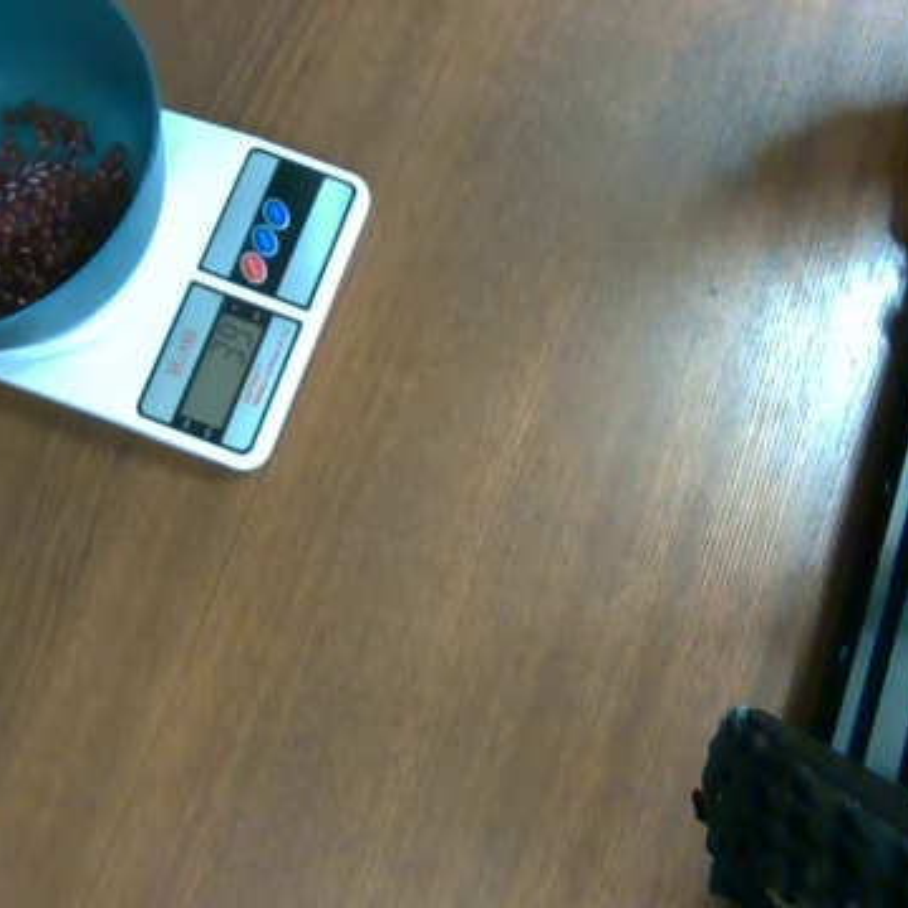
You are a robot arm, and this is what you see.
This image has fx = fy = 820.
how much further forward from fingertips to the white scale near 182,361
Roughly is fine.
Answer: 28 cm
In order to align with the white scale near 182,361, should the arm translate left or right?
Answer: left
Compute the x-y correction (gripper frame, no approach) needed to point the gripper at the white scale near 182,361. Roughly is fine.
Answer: left by 7 cm, down by 5 cm
